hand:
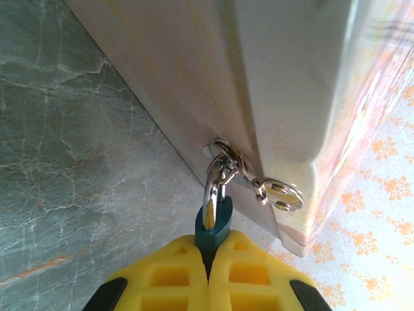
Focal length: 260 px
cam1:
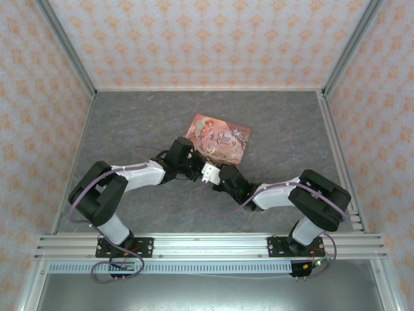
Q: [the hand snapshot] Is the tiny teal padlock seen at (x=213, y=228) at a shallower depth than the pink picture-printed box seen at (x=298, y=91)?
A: No.
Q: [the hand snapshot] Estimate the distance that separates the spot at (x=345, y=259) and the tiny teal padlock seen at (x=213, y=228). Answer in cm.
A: About 64.1 cm.
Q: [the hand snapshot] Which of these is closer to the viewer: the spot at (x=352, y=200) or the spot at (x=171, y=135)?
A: The spot at (x=171, y=135), I think.
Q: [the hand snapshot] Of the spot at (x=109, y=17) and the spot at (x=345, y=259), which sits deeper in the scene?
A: It would be the spot at (x=345, y=259).
